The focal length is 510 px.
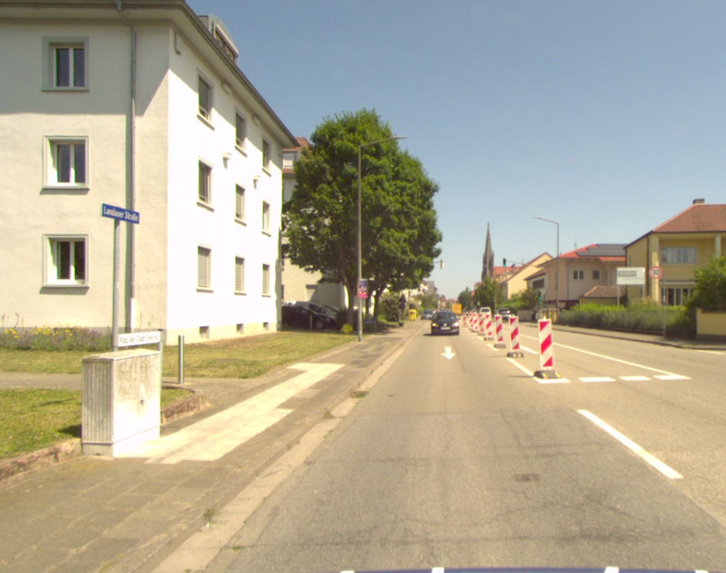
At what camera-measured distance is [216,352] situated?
16.4 meters

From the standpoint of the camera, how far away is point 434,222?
27.6 metres

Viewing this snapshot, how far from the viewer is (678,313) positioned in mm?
22557

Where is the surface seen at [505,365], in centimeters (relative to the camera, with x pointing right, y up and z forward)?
(397, -216, 1352)

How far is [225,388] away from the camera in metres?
10.5

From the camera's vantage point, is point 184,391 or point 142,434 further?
point 184,391

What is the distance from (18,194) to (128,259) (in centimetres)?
384

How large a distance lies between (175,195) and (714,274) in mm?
19741

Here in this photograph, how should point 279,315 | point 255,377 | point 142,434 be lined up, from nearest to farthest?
point 142,434
point 255,377
point 279,315

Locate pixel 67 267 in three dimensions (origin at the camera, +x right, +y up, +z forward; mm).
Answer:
(-10957, 641, 21577)

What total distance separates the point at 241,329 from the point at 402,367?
1032 centimetres

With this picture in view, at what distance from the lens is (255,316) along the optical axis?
24293 millimetres

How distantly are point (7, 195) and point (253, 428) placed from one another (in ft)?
47.8

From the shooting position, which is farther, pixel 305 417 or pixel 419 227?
pixel 419 227

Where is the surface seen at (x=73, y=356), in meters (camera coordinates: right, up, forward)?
(-7.52, -1.90, 14.97)

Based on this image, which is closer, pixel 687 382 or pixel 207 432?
pixel 207 432

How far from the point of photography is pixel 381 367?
1500 cm

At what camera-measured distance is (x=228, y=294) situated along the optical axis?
21.3 metres

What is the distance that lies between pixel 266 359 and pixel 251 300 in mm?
9084

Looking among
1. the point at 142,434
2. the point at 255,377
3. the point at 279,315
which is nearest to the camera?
the point at 142,434

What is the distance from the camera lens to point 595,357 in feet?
47.3

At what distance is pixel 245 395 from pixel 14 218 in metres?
12.1

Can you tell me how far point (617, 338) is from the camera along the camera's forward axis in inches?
886
